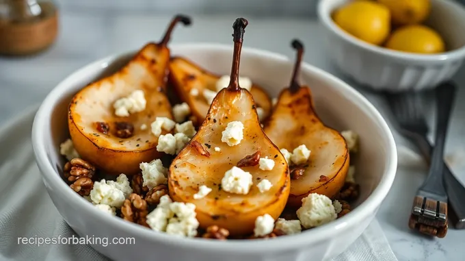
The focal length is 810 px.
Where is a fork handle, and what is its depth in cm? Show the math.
Location: (440, 140)
Endpoints: (433, 192), (446, 83)
Apparent size = √((446 - 433)² + (192 - 83)²) = 110 px
Actual size ≈ 8.2 cm
Distance from the camera = focal length · actual size / apparent size = 810 · 8.2 / 110 = 60.4 cm
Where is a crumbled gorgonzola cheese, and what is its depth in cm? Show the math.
Location: (316, 211)
Endpoints: (297, 216), (333, 205)
Apparent size = √((333 - 297)² + (216 - 205)²) = 38 px
Actual size ≈ 2.2 cm
Distance from the camera = focal length · actual size / apparent size = 810 · 2.2 / 38 = 46.9 cm
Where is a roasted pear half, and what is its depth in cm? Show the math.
Location: (228, 156)
Endpoints: (230, 232), (238, 18)
Apparent size = √((238 - 230)² + (232 - 18)²) = 214 px
Actual size ≈ 12.6 cm
Distance from the camera = focal length · actual size / apparent size = 810 · 12.6 / 214 = 47.7 cm
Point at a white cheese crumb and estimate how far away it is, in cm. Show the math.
Location: (174, 218)
Endpoints: (148, 214), (198, 223)
Apparent size = √((198 - 148)² + (223 - 214)²) = 51 px
Actual size ≈ 2.8 cm
Distance from the camera = focal length · actual size / apparent size = 810 · 2.8 / 51 = 44.5 cm
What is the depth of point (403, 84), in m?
0.668
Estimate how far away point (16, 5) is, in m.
0.702
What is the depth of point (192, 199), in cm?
45.5
